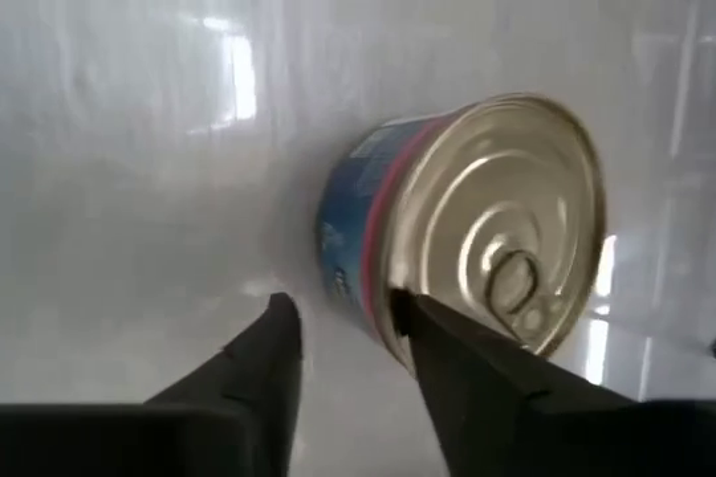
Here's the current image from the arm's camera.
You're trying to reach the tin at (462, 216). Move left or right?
Right, no doubt.

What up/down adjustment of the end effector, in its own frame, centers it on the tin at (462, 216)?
The gripper should go 2.4 centimetres up.

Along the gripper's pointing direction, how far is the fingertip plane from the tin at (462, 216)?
Roughly 0.6 centimetres ahead of the tips.

